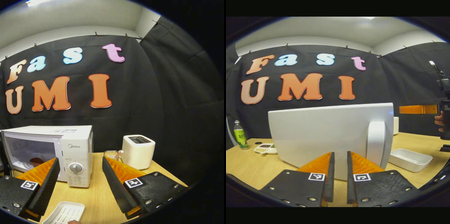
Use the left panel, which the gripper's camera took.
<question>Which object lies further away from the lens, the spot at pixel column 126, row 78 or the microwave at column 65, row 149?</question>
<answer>spot at pixel column 126, row 78</answer>
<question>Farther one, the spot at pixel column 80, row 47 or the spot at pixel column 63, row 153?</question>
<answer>spot at pixel column 80, row 47</answer>
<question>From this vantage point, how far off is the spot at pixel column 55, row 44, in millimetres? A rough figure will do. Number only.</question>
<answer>674</answer>
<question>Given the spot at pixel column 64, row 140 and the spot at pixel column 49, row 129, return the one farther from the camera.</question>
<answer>spot at pixel column 49, row 129</answer>
